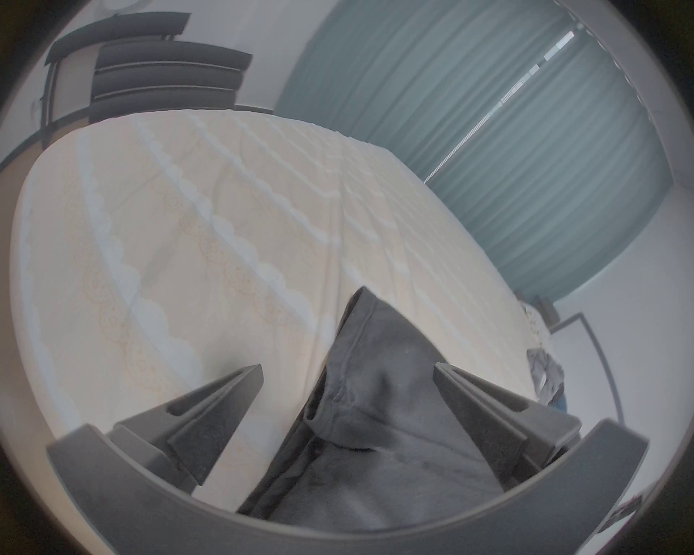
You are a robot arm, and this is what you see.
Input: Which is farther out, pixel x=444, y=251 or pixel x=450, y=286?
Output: pixel x=444, y=251
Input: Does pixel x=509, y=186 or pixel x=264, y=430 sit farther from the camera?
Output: pixel x=509, y=186
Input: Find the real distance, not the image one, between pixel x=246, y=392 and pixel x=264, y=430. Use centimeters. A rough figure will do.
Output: 3 cm
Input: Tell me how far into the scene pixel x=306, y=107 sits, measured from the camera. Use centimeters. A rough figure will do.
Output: 145 cm
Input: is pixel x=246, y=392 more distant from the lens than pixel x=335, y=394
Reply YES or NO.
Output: NO
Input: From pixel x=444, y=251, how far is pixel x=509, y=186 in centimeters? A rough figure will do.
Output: 137 cm
